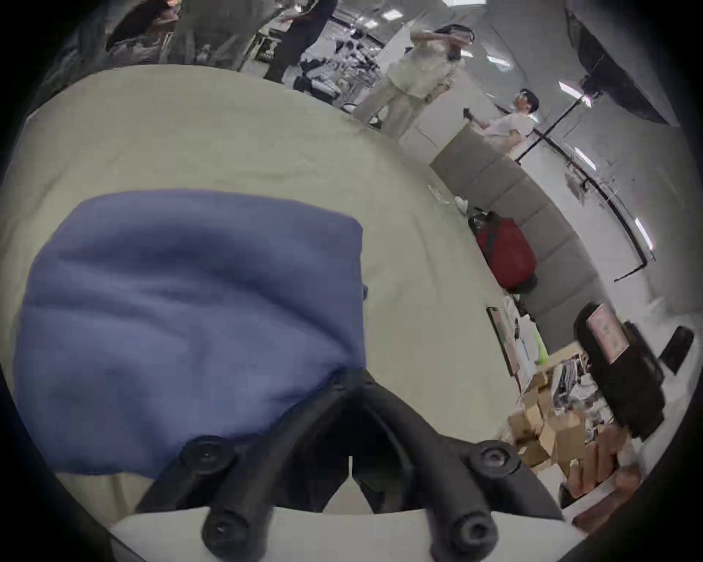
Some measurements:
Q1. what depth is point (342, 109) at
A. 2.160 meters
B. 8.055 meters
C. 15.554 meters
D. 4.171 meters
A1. A. 2.160 meters

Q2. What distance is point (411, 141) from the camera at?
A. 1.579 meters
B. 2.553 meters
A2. B. 2.553 meters

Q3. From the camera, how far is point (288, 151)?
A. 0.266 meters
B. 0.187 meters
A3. A. 0.266 meters

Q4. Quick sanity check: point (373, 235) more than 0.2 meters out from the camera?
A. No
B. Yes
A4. B. Yes

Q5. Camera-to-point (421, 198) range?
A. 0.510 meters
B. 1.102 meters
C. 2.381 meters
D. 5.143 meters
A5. A. 0.510 meters

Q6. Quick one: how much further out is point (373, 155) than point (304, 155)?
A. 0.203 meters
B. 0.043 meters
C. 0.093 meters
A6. A. 0.203 meters

